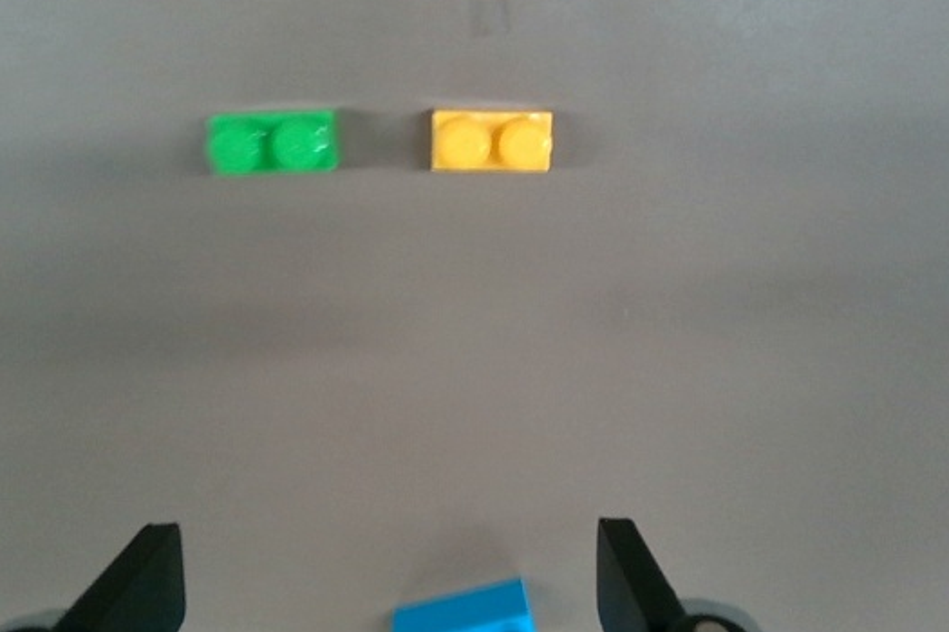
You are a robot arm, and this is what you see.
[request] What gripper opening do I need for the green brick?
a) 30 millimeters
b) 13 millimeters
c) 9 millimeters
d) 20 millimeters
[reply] a
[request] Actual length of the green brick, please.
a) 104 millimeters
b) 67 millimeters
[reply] b
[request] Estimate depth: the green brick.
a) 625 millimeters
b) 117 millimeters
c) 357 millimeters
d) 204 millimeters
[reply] c
